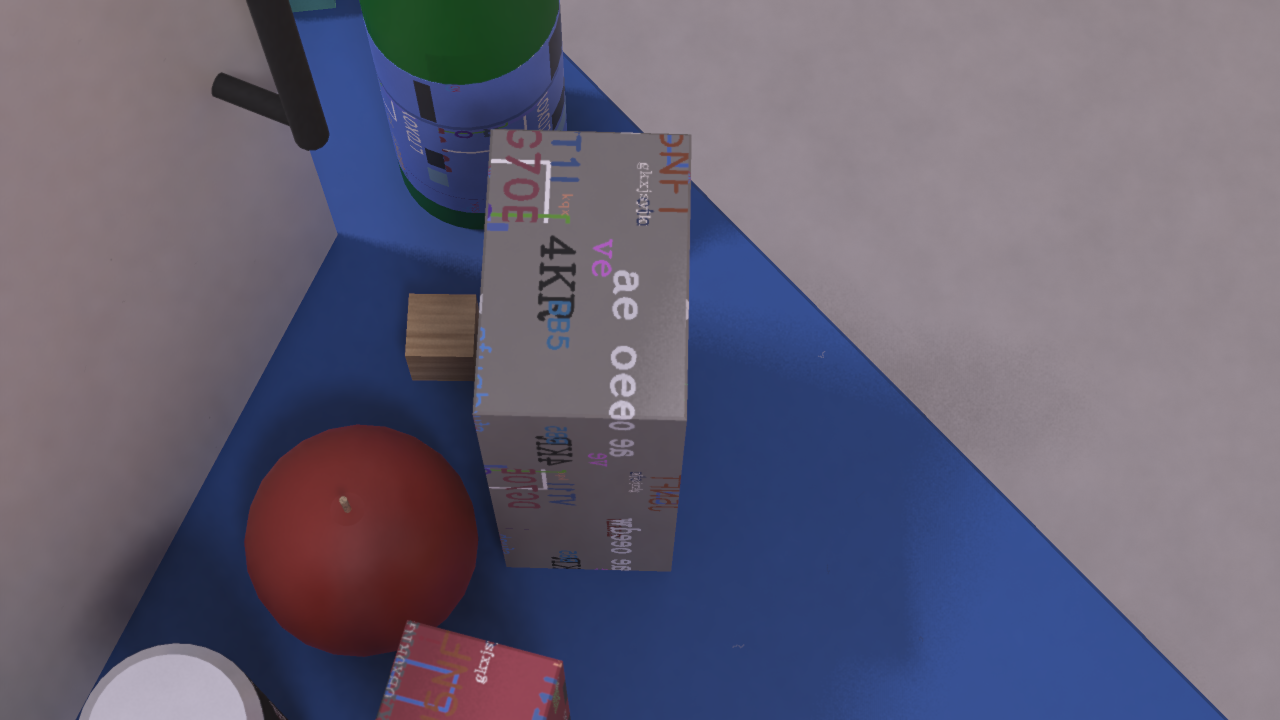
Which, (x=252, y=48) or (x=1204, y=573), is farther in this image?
(x=1204, y=573)

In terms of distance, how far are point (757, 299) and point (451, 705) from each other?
0.940ft

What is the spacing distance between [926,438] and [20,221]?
35.1 cm

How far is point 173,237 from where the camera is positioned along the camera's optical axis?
1.829 ft

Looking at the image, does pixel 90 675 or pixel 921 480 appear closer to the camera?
pixel 90 675

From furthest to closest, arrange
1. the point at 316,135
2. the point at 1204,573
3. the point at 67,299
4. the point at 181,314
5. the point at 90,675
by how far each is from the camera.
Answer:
the point at 1204,573, the point at 90,675, the point at 181,314, the point at 316,135, the point at 67,299

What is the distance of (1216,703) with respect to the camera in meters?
1.348

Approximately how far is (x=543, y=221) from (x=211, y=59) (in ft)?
0.364

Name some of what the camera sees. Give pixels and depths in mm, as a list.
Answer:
- block (442, 337): 666 mm

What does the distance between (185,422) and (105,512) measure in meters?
0.050

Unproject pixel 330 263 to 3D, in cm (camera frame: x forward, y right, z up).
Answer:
(70.4, -12.1, 3.8)

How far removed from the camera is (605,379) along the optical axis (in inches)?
20.05

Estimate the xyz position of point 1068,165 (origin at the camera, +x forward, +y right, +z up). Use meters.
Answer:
(1.515, 0.361, 0.164)

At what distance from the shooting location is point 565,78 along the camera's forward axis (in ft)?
2.413

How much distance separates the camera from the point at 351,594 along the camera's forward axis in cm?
58.8

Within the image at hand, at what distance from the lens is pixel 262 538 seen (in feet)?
1.963

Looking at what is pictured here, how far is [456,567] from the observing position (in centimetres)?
60.6

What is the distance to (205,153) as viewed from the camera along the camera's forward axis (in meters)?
0.556
